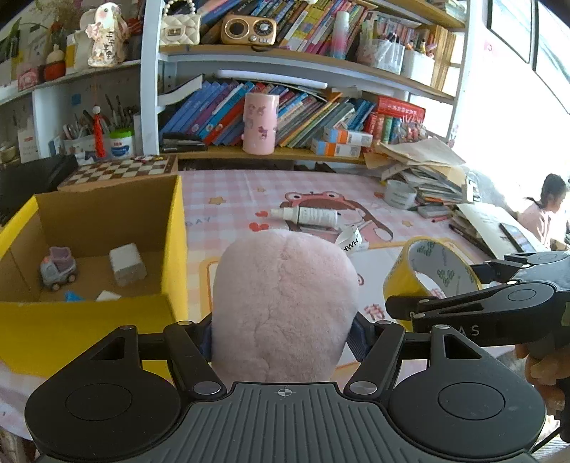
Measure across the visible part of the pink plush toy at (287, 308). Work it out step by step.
Physical size ≈ 6.0 cm
Endpoints: (214, 308), (357, 309)
Size in pixels = sqrt((357 - 214)^2 + (309 - 308)^2) = 143 px
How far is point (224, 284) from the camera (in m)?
0.107
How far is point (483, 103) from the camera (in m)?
0.956
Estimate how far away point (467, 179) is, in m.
0.599
